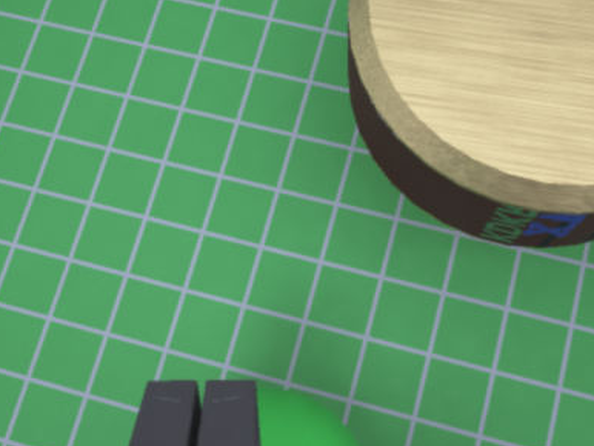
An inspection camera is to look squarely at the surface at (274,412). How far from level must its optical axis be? about 40 degrees
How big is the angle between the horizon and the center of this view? about 73 degrees
